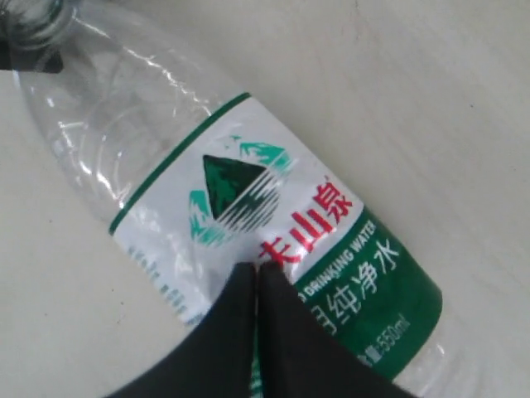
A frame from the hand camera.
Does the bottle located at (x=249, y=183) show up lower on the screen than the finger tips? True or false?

False

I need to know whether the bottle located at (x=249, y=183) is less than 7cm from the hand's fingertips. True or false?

True

